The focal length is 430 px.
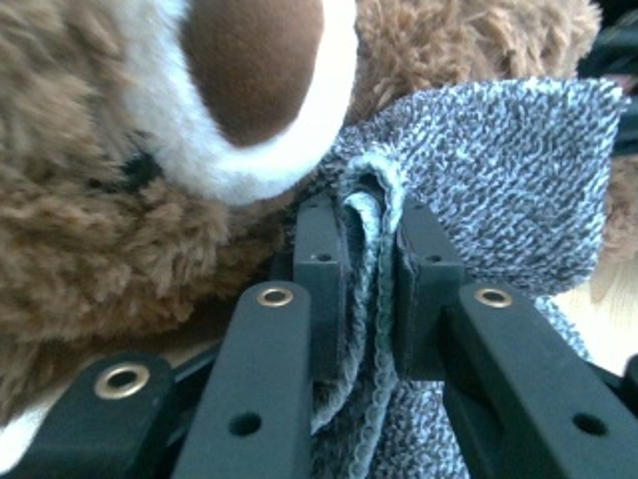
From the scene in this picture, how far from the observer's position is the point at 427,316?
82 mm

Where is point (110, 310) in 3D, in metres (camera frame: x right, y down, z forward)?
(-0.050, 0.017, 0.106)

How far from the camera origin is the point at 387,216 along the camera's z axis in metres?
0.096

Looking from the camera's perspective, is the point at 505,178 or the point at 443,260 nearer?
the point at 443,260

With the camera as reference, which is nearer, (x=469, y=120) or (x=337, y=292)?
(x=337, y=292)

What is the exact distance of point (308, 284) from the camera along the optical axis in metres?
0.082

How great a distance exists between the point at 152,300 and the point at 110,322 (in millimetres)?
11

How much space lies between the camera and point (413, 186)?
112 mm

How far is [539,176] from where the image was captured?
11.0cm

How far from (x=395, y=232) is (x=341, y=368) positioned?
3.1 centimetres

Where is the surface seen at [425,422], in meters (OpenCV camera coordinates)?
(0.025, 0.042, 0.100)

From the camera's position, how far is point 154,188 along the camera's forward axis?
9.6 centimetres

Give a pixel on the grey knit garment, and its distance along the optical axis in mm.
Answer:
(507, 168), 111 mm

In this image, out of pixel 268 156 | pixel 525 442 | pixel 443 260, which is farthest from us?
pixel 268 156

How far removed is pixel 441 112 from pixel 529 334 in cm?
6.8

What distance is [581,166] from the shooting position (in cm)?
10.7

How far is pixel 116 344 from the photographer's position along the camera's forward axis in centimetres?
11.3

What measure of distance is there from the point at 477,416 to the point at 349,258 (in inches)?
1.62
